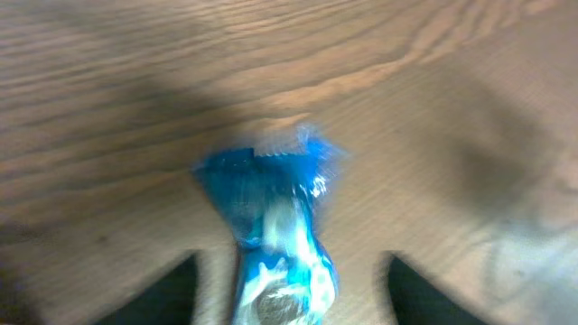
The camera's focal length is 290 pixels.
The depth at the point at 457,26 is 0.32 m.
The point at 323,62 lies at roughly 0.25 m from the camera.
The point at 305,91 is at a depth of 0.24 m.
The distance from the camera to the point at 107,308 comes out to 0.16 m.
